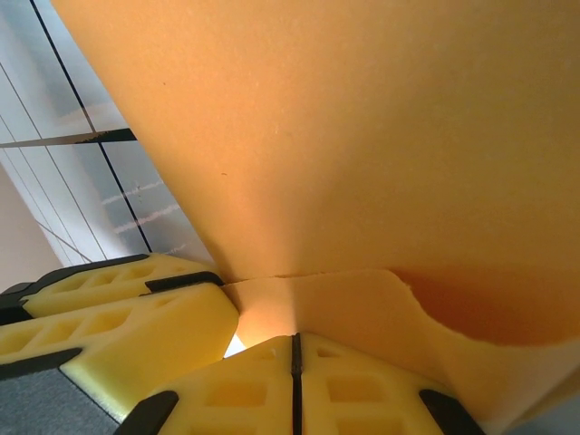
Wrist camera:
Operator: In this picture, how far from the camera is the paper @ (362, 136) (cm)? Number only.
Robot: 5.3
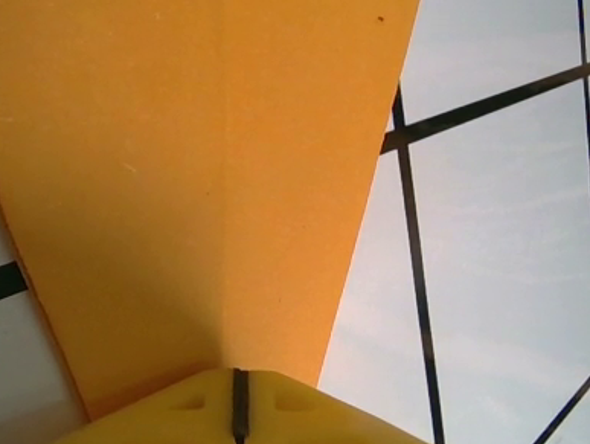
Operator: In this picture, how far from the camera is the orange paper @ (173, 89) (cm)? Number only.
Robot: 8.3
